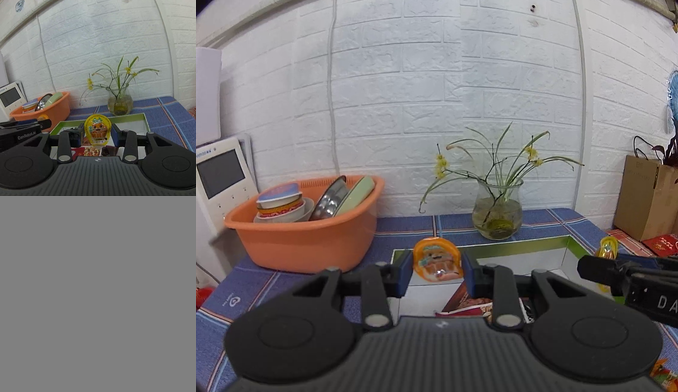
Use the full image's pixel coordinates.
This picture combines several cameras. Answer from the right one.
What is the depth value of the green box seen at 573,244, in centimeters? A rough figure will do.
Approx. 31 cm.
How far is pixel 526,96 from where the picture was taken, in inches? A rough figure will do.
Approx. 19 in.
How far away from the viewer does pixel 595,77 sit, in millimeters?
Approx. 468 mm.
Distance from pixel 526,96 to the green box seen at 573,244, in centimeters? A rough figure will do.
Approx. 37 cm.
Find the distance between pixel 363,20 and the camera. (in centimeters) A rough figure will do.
Approx. 39 cm.
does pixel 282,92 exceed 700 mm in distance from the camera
No.
